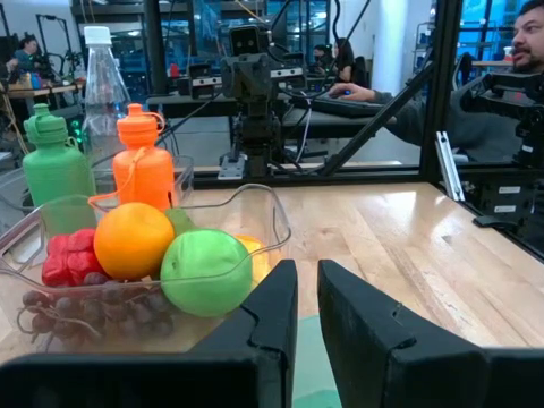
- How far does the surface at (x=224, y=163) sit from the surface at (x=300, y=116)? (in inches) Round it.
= 17
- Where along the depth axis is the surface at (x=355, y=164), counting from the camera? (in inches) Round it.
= 33
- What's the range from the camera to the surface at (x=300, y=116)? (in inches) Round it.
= 47
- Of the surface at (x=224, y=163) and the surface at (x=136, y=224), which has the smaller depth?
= surface at (x=136, y=224)
